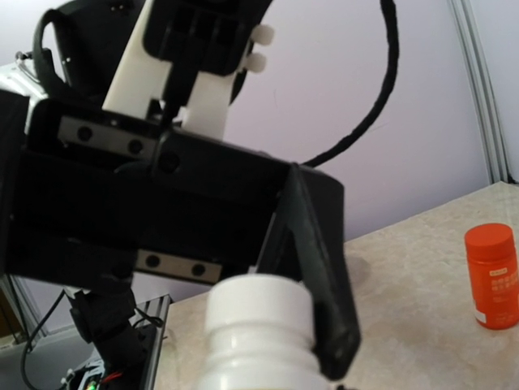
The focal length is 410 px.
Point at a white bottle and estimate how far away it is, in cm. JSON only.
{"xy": [260, 314], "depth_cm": 9.3}
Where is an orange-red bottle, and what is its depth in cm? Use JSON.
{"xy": [489, 243], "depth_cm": 38.2}
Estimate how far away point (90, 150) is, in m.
0.152
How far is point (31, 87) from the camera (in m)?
0.344
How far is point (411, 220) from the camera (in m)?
0.757
